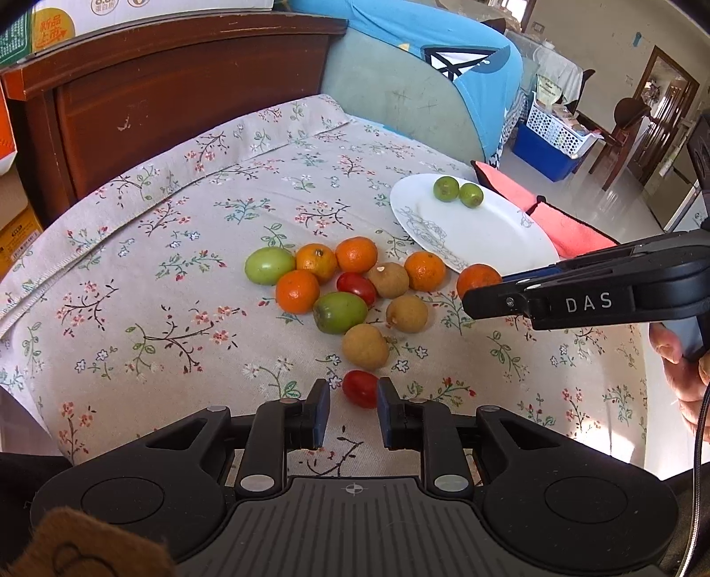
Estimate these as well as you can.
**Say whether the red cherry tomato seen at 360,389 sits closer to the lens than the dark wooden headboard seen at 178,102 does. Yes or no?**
yes

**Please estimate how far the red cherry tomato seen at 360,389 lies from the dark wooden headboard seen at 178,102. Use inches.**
13 inches

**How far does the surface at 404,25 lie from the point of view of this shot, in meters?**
0.38 meters

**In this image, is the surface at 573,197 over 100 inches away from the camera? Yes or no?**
no

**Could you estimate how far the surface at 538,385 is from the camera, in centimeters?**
23 centimeters

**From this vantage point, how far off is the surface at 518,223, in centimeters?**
37 centimeters

